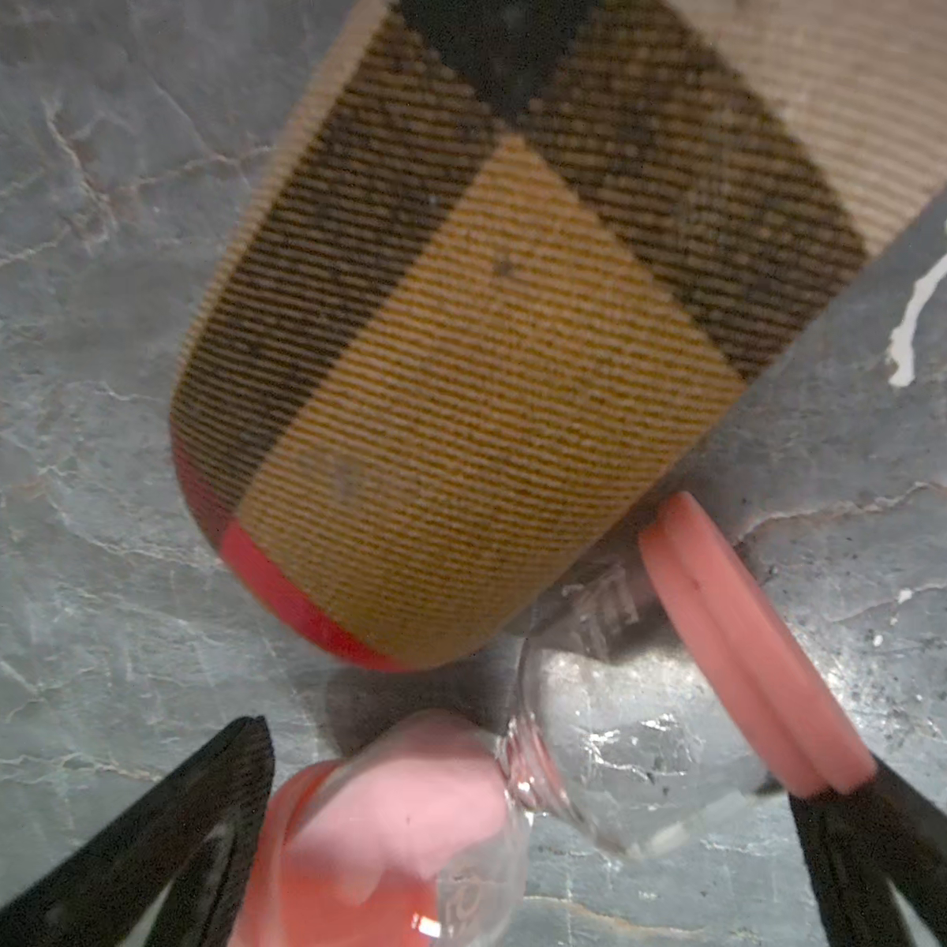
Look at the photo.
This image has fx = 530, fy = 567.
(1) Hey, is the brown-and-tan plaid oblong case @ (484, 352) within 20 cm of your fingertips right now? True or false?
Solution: True
